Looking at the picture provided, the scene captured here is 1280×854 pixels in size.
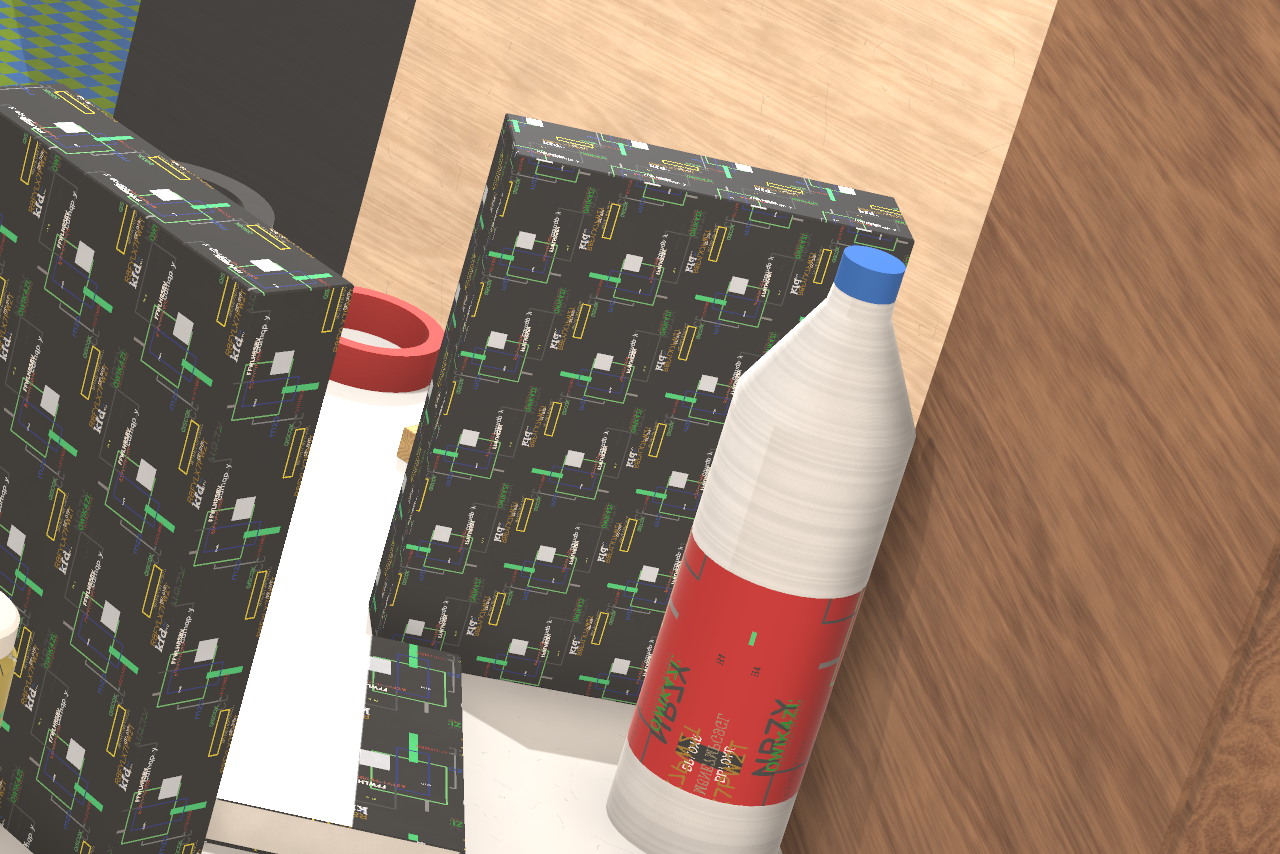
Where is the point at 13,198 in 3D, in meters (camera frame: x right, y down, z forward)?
(-0.274, -0.100, 1.808)

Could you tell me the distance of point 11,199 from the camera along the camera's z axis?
5.935 ft

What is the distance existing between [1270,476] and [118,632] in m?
0.520

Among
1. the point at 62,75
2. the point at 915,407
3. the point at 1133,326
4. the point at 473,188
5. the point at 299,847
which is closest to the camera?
the point at 1133,326

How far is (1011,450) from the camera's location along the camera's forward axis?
1832mm

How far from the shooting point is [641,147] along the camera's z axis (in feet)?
6.761

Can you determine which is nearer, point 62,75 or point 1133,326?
point 1133,326

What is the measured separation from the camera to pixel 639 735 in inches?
78.75

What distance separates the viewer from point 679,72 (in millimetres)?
2767

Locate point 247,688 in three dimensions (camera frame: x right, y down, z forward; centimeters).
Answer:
(-18.9, 12.6, 199.1)

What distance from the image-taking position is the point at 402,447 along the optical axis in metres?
2.337

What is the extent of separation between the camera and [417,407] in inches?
94.94

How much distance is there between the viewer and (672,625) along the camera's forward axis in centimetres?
197.8

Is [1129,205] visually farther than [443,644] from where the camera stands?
No

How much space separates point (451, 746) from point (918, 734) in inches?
9.64

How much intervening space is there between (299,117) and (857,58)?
4.923 ft

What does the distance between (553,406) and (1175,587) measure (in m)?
0.507
